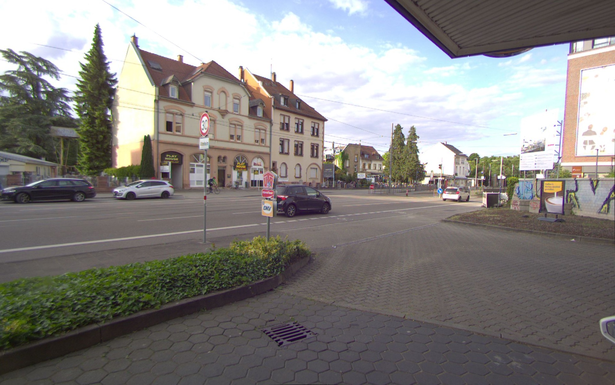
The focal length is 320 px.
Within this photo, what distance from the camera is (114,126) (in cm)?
3915

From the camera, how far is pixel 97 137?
39.1 metres

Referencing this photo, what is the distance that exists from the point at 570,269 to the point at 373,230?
238 inches

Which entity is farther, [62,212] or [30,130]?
[30,130]

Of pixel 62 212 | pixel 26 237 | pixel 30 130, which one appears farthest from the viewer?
pixel 30 130

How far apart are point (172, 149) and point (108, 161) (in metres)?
12.2

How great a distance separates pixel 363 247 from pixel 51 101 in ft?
263

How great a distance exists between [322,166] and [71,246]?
47010 millimetres

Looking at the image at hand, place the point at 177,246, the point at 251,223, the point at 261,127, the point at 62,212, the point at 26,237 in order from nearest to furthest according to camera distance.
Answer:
the point at 177,246 → the point at 26,237 → the point at 251,223 → the point at 62,212 → the point at 261,127

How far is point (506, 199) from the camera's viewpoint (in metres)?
22.7

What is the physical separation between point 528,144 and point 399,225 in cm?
1175

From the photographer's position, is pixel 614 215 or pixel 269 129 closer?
pixel 614 215

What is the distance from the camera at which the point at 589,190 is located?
15104 millimetres

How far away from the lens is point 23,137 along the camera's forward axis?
5521 centimetres

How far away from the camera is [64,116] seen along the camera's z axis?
61.3 m

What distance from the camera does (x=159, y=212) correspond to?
45.8 feet

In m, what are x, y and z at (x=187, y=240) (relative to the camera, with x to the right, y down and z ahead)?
(-3.27, 1.17, 8.45)

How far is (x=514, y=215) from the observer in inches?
507

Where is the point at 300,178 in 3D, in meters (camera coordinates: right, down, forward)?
(-1.35, -2.32, 48.22)

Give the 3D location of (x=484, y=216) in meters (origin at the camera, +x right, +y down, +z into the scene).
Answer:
(7.23, 0.85, 13.06)

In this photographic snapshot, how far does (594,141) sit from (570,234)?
31136 mm

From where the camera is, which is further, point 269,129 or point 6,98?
point 6,98

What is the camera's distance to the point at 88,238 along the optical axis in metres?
8.60
